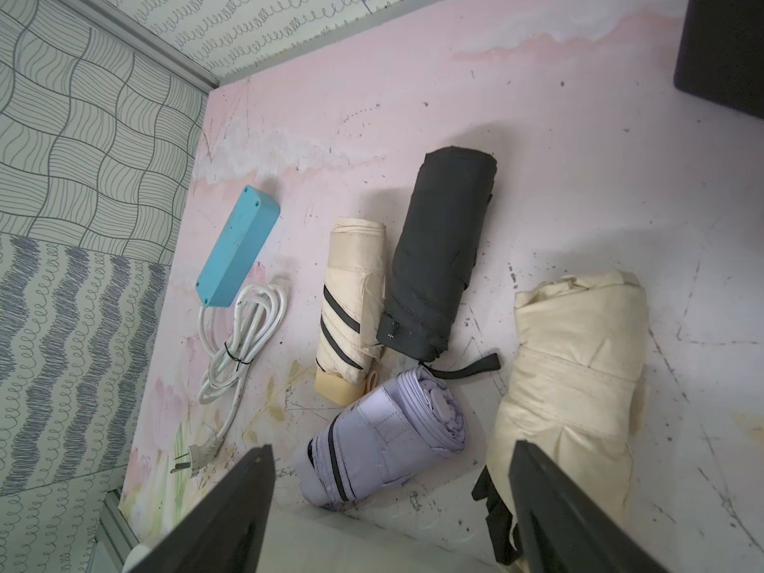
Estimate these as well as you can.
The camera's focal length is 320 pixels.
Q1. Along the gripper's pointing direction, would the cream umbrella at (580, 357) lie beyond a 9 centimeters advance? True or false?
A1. false

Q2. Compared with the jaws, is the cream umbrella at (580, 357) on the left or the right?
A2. right

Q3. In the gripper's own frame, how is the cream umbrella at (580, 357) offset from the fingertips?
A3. right: 9.9 centimeters; down: 2.0 centimeters; forward: 7.1 centimeters

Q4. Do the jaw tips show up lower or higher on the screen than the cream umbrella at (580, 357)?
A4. lower

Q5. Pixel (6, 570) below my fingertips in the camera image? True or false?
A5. true

